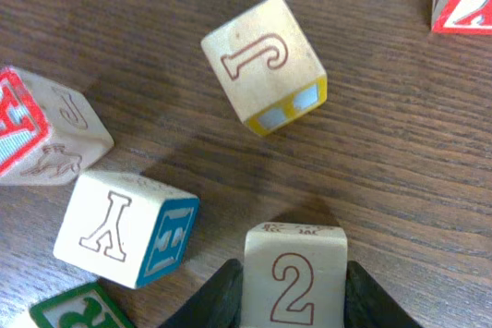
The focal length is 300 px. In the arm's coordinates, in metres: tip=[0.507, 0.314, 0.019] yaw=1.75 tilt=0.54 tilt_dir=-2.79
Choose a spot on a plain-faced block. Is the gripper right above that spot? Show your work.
Plain-faced block: pixel (268, 67)
Where the gripper would land: (290, 275)
Error right in the picture ~ -0.007 m
Error up in the picture ~ 0.065 m
Picture right, in the arm's axes = (cos(yaw), sin(yaw)) = (cos(1.75), sin(1.75)) = (-0.178, 0.984)
Picture up, in the arm's axes = (-sin(yaw), cos(yaw)) = (-0.984, -0.178)
Move = error right * picture right + error up * picture up = -0.007 * (-0.178, 0.984) + 0.065 * (-0.984, -0.178) = (-0.063, -0.018) m
Target = tip + move = (0.507, 0.314) + (-0.063, -0.018) = (0.444, 0.296) m
Distance to move = sqrt((-0.063)**2 + (-0.018)**2) = 0.066 m
Lined up (within 0.02 m)? 0.066 >= 0.02, so no
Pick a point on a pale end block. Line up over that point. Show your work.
Pale end block: pixel (294, 252)
Where the gripper would land: (290, 275)
Error right in the picture ~ 0.002 m
Error up in the picture ~ 0.009 m
Picture right, in the arm's axes = (cos(yaw), sin(yaw)) = (cos(1.75), sin(1.75)) = (-0.178, 0.984)
Picture up, in the arm's axes = (-sin(yaw), cos(yaw)) = (-0.984, -0.178)
Move = error right * picture right + error up * picture up = 0.002 * (-0.178, 0.984) + 0.009 * (-0.984, -0.178) = (-0.009, 0.000) m
Target = tip + move = (0.507, 0.314) + (-0.009, 0.000) = (0.498, 0.314) m
Distance to move = sqrt((-0.009)**2 + 0.000**2) = 0.009 m
Already lined up (within 0.02 m)? 0.009 < 0.02, so yes
